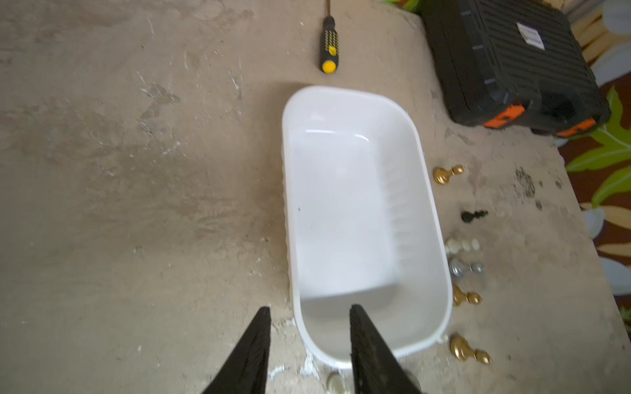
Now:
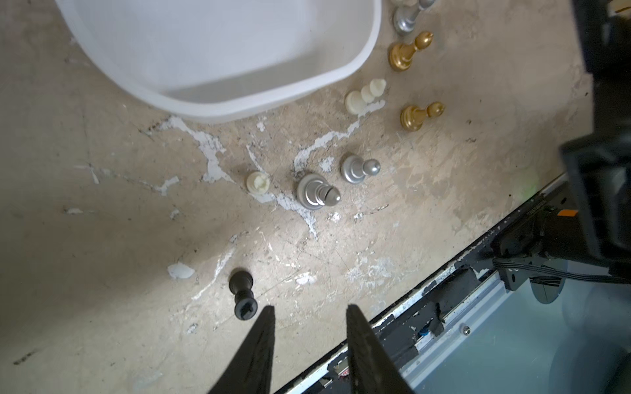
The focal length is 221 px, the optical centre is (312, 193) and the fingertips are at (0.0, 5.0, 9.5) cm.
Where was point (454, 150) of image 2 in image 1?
[495, 383]
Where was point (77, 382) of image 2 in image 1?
out of view
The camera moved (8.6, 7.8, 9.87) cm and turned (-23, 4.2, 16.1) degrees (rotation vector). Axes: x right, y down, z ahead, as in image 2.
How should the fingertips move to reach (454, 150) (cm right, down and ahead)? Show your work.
In image 1: (495, 383)
Lens distortion: small, but non-square pixels can throw off triangulation
Depth by eye ~ 26.0 cm
Right of the camera ~ 16.6 cm
Down from the camera ~ -4.8 cm
Offset = (right, down, depth) - fingertips = (16.6, -4.8, 26.0) - (0.0, 5.0, 9.5) = (16.6, -9.8, 16.5) cm
Is that point where the fingertips would close? no
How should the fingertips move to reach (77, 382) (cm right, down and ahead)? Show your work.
In image 1: out of view, so can't triangulate
Depth by eye ~ 14.4 cm
Right of the camera ~ -15.4 cm
Down from the camera ~ 11.6 cm
Offset = (right, down, depth) - fingertips = (-15.4, 11.6, 14.4) - (0.0, 5.0, 9.5) = (-15.4, 6.6, 4.9) cm
Is that point where the fingertips would close? no
